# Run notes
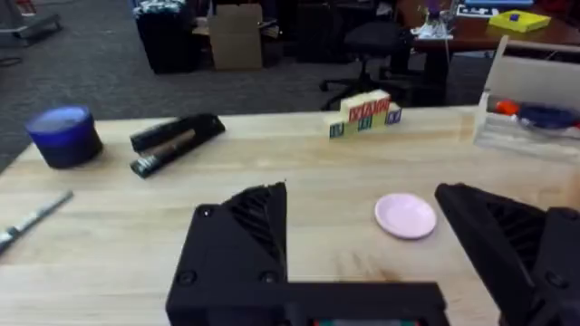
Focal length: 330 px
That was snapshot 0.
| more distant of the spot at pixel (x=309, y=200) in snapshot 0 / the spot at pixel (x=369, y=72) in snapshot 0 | The spot at pixel (x=369, y=72) in snapshot 0. |
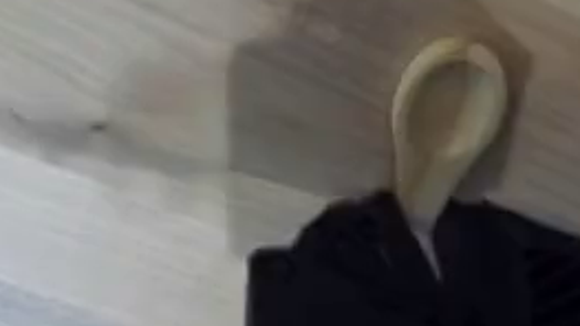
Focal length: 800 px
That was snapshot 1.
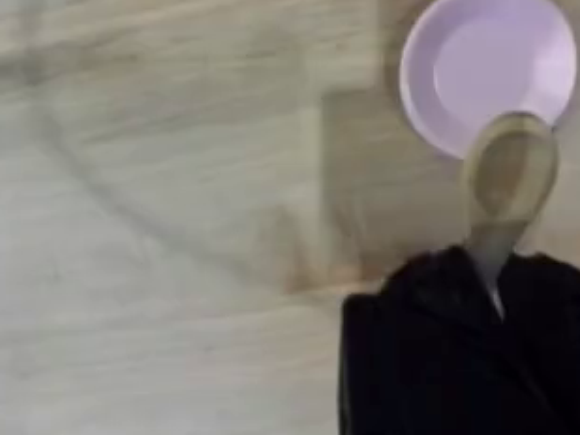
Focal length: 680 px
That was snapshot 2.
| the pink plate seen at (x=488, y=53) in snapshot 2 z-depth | 0.3 metres. |
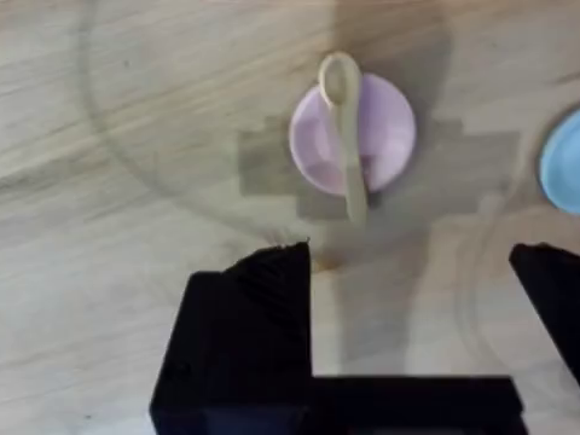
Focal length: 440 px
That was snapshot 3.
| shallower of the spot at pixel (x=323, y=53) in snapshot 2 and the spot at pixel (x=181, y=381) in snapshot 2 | The spot at pixel (x=323, y=53) in snapshot 2. |
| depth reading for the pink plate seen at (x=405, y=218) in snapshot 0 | 0.4 metres. |
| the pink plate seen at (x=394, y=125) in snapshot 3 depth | 0.3 metres. |
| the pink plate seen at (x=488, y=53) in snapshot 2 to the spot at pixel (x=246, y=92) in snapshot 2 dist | 0.1 metres. |
